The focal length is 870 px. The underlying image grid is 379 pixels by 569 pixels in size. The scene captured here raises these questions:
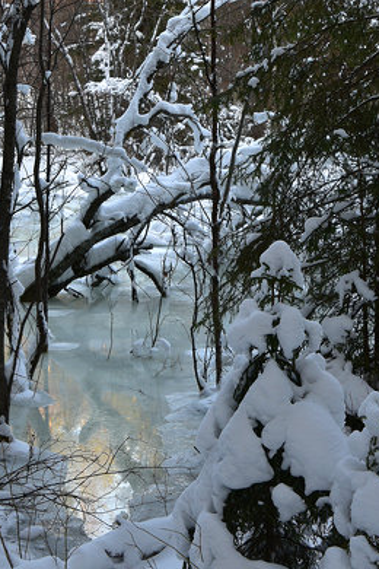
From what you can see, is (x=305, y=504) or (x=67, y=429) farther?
(x=67, y=429)

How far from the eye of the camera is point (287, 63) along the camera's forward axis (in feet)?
19.5

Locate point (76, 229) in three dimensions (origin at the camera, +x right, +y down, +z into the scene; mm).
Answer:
(-1482, -721, 11416)

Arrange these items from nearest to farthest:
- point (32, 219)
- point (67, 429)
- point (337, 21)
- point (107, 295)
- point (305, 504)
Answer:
point (305, 504)
point (337, 21)
point (67, 429)
point (107, 295)
point (32, 219)

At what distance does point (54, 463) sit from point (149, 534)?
160 centimetres

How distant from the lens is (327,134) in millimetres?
5895

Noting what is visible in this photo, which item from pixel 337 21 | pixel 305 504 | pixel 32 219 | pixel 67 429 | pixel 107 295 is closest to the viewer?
pixel 305 504

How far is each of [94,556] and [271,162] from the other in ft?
9.46

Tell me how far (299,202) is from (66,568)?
2851 mm

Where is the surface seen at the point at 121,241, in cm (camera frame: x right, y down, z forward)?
(-90, -58, 1158)

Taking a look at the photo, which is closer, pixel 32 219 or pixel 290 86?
pixel 290 86

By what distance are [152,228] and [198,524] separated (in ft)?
36.1

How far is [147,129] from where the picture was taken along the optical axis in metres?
10.8

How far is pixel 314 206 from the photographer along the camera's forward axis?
602 cm

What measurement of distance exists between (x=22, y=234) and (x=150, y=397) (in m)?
8.20

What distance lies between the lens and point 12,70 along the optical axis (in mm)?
6981

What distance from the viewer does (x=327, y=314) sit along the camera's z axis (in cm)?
631

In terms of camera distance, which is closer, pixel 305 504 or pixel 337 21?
pixel 305 504

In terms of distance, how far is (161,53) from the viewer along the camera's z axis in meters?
10.1

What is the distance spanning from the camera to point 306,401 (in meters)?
3.53

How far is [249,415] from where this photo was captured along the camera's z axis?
355cm

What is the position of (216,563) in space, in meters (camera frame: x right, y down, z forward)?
(0.10, 1.09, 3.56)

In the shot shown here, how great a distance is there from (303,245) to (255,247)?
1.27 ft
